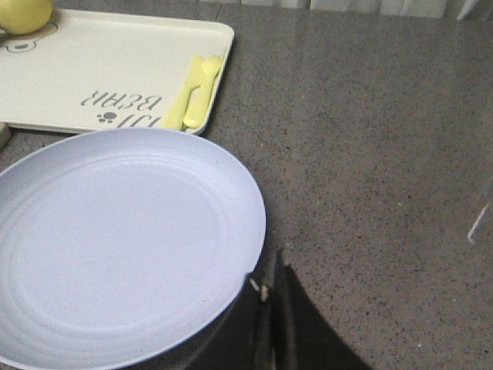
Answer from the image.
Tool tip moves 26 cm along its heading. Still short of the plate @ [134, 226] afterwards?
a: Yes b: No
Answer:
b: No
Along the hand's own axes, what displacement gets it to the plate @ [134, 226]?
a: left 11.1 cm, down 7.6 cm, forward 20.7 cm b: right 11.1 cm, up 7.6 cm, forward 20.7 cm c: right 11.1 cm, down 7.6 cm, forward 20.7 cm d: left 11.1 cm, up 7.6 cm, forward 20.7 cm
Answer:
a: left 11.1 cm, down 7.6 cm, forward 20.7 cm
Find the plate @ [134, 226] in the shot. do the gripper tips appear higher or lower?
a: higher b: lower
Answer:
b: lower
